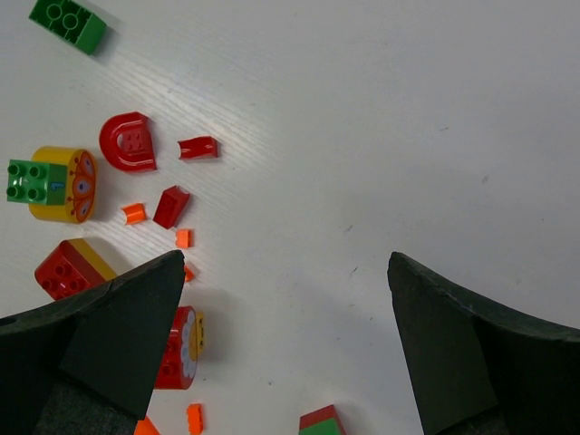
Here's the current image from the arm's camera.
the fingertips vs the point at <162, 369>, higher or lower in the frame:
Higher.
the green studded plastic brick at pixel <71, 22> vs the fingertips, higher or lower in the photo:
Higher.
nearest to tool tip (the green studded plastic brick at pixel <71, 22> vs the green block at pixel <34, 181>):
The green block.
